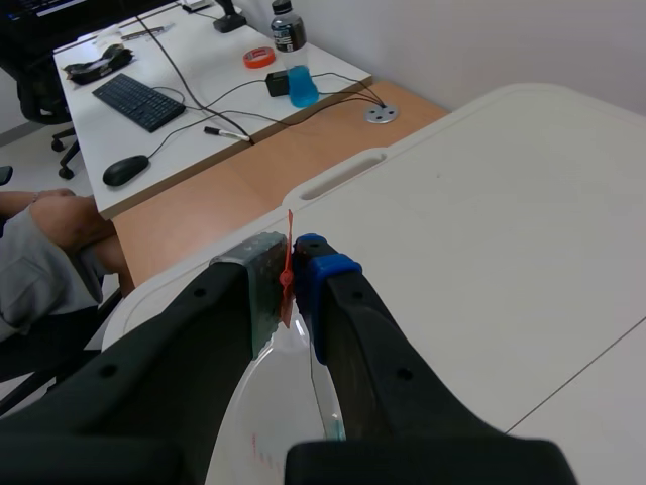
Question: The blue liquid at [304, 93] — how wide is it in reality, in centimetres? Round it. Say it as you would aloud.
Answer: six centimetres

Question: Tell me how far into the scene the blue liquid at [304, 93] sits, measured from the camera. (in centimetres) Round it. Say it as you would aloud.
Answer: ninety-one centimetres

